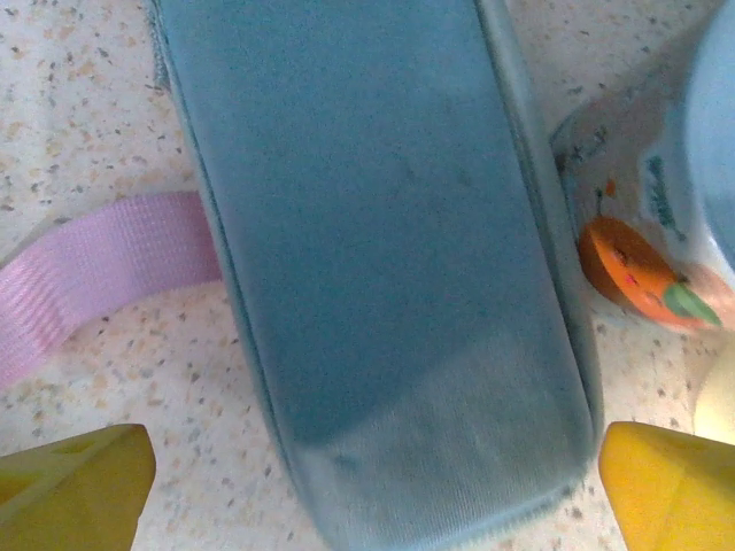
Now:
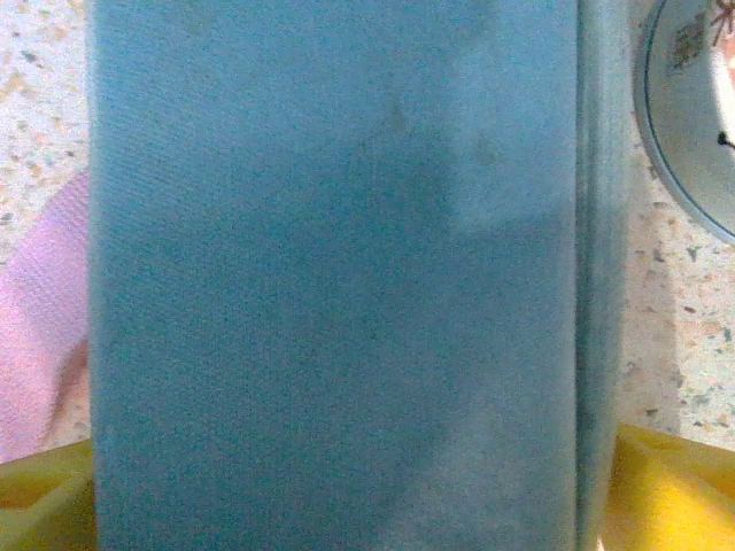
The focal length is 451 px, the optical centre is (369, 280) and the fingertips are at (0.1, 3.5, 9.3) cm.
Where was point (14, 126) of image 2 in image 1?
[77, 101]
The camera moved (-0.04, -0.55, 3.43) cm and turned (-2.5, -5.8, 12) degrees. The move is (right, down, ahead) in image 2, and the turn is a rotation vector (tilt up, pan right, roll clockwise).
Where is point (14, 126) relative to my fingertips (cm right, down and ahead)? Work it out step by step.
Same point in image 1: (77, 101)
Lens distortion: small
Without the rotation = (77, 101) rotated by (2.5, 5.8, -12) degrees = (103, 147)
Disparity in x = 103 − 14 = 89 px
Pixels from centre = 103 − 369 = -266 px
Depth = (focal length × move right − pixels from centre × move ahead) / disparity = (451 × (-0.04) − (-266) × 3.43) / 89 = (-18.04 − (-912.38)) / 89 = 894.34 / 89 = 10.0 cm
Right of the camera = (x − centre x) × depth / focal length = (14 − 369) × 10.0 / 451 = -7.9 cm
Down from the camera = (y − centre y) × depth / focal length = (126 − 280) × 10.0 / 451 = -3.4 cm
From the fingertips = (right, down, depth) − fingertips = (-7.9, -3.4, 10.0) − (0.1, 3.5, 9.3) = (-8.0, -6.9, 0.7) cm
Between the fingers? no
